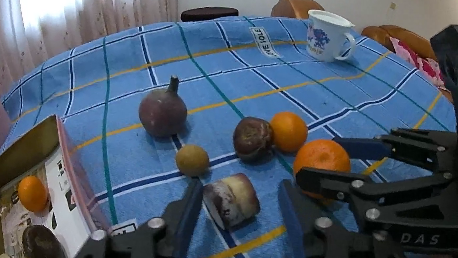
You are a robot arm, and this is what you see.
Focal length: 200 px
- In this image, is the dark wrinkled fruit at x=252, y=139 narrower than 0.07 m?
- Yes
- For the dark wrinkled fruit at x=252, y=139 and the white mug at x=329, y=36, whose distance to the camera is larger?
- The white mug
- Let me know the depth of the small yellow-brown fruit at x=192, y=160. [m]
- About 0.155 m
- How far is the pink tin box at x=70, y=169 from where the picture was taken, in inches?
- About 4.3 in
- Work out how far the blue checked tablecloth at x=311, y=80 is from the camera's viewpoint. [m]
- About 0.300 m
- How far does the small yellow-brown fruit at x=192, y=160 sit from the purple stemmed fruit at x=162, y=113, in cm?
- About 5.4 cm
